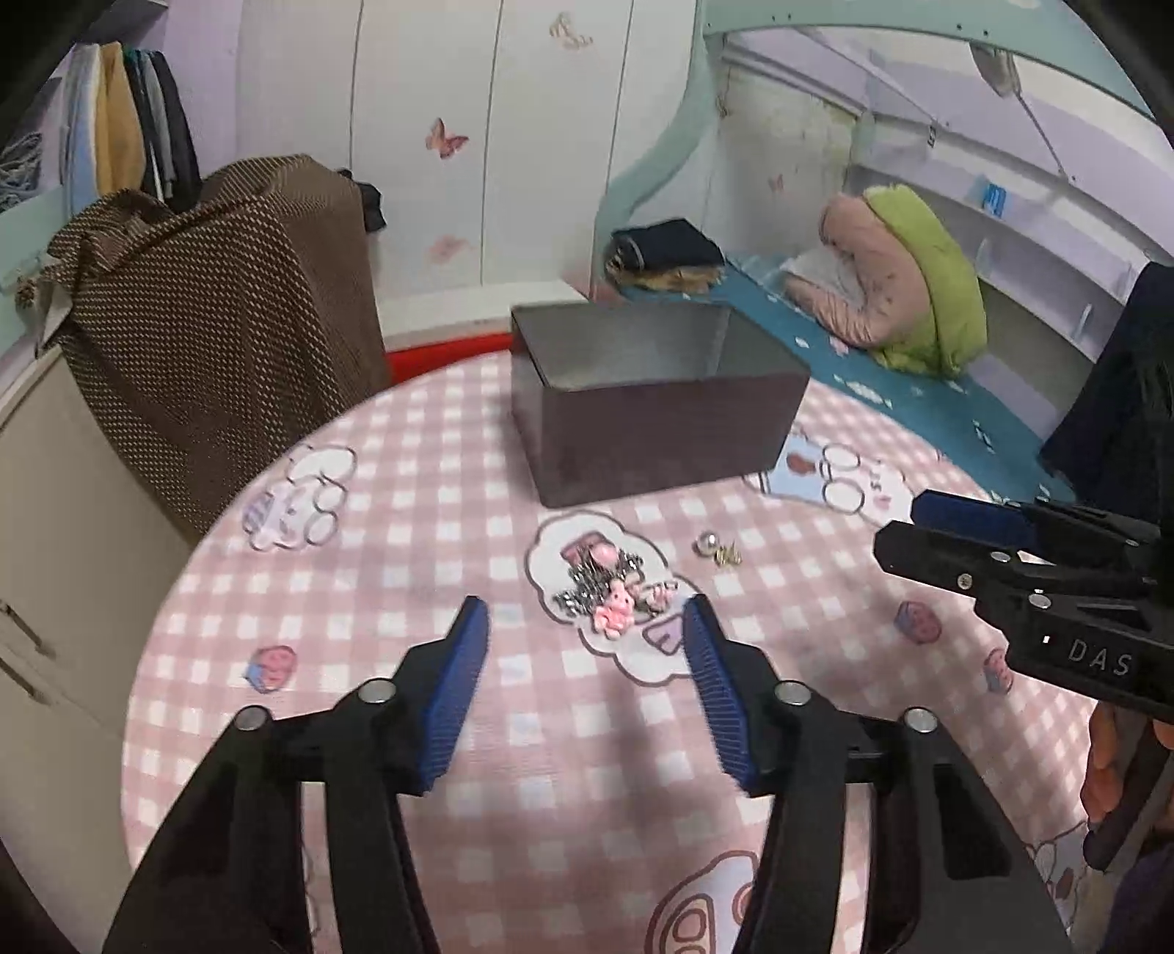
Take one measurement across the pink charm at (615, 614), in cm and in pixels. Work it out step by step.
Actual span ≈ 2.0 cm
Endpoints: (604, 634), (628, 592)
Span in pixels = √((628 − 604)² + (634 − 592)²) = 48 px
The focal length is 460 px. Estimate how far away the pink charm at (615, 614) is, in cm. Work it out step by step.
Distance = focal length × actual span / span in pixels = 460 × 2.0 / 48 = 19.2 cm
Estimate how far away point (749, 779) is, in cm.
6.1
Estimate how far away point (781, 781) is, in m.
0.056
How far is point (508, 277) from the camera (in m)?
1.379
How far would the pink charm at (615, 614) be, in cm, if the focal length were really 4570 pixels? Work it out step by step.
Distance = focal length × actual span / span in pixels = 4570 × 2.0 / 48 = 190.4 cm
